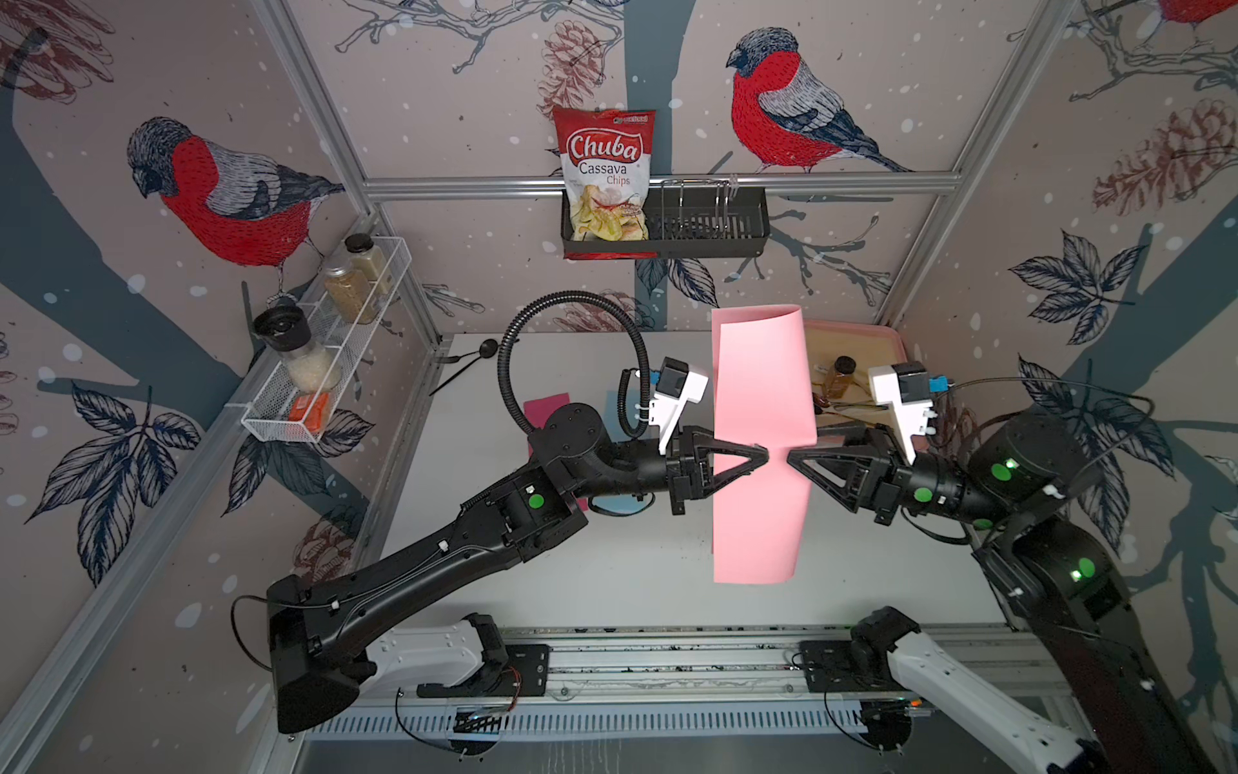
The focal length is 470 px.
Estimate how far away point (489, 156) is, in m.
0.931
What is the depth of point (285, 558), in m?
0.773
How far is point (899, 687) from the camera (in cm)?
62.7
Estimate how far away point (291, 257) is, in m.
0.787
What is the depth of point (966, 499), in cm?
43.4
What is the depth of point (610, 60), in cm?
81.4
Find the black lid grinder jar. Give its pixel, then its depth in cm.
(285, 328), 65.0 cm
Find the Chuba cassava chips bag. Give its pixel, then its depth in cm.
(605, 157), 83.3 cm
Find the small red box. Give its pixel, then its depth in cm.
(313, 414), 66.4 cm
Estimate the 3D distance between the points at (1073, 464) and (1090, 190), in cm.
57.2
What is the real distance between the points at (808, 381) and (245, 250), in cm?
81.8
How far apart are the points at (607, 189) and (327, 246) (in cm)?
53.4
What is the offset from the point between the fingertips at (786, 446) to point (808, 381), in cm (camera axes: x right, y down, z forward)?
0.9, -6.9, -3.7
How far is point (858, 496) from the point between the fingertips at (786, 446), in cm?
8.2
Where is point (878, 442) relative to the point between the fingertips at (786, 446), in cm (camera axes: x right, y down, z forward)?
7.8, -1.0, -3.5
